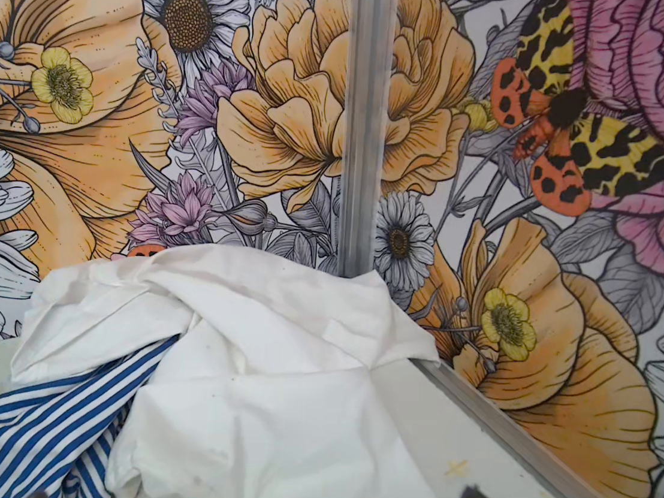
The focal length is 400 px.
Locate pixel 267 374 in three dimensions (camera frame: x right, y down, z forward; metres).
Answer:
(-0.045, 0.080, 0.264)

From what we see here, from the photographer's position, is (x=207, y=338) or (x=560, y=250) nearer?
(x=207, y=338)

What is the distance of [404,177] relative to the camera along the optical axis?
0.518 meters

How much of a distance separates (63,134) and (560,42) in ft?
1.477

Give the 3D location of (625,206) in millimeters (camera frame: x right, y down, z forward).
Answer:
(193, -25, 322)

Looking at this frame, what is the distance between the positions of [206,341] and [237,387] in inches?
1.90

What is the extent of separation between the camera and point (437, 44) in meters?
0.449

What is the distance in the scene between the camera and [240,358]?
283mm

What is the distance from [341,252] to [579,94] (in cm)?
33.4

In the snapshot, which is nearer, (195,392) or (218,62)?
(195,392)

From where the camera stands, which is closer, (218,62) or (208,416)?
(208,416)

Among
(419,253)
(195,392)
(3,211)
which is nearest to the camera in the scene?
(195,392)

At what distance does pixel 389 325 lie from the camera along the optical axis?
42.8 cm

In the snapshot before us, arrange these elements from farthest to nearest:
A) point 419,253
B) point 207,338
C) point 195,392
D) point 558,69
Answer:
point 419,253, point 558,69, point 207,338, point 195,392

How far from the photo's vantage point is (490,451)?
326 millimetres

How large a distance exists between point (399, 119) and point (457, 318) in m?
0.225

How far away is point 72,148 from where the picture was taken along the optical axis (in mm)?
400

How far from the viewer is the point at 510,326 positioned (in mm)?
414

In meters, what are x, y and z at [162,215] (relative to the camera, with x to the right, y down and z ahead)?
(-0.211, -0.038, 0.471)

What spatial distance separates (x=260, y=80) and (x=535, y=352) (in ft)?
1.271

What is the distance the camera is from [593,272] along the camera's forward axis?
34.6 cm

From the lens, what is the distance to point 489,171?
41.3 cm

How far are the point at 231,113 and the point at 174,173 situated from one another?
0.095 m
